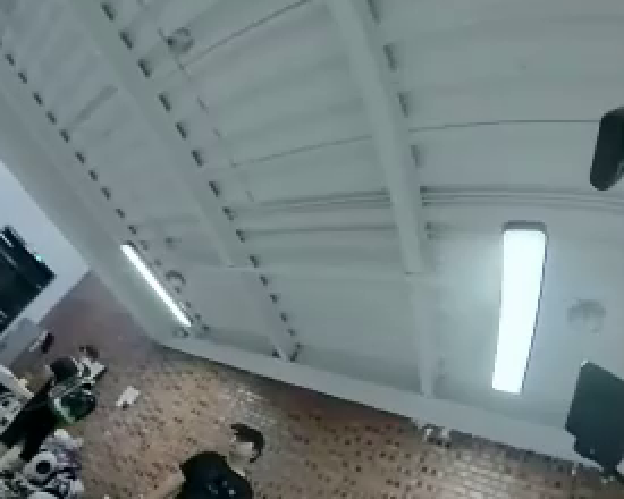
<question>What's the additional depth of the spot at pixel (482, 334) compared with the spot at pixel (343, 71)? (in metres)</question>
<answer>0.61 meters.</answer>
<question>What's the additional depth of the spot at pixel (436, 334) compared with the spot at pixel (511, 302)? (in metres)</question>
<answer>0.94 meters.</answer>
<question>Not the pixel distance, the real one: how far is the spot at pixel (511, 302) from the spot at pixel (91, 463)? (in metres)</question>
<answer>4.23 meters.</answer>
<question>How far is the spot at pixel (91, 463) from where the picture was taken? (in metres)</question>
<answer>2.84 meters.</answer>
<question>how far the spot at pixel (287, 209) from the spot at pixel (482, 334)
(in metres)</question>
<answer>1.59 meters.</answer>
